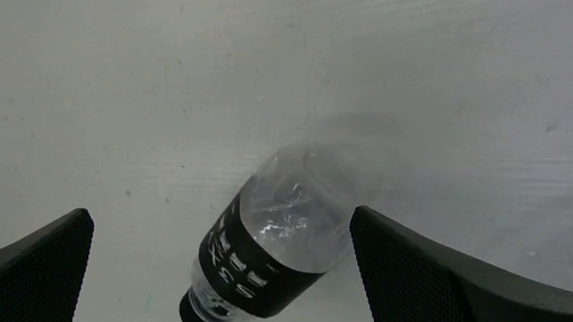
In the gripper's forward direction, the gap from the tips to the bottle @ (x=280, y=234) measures 2.0 cm.
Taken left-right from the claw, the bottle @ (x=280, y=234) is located 2.6 cm right.
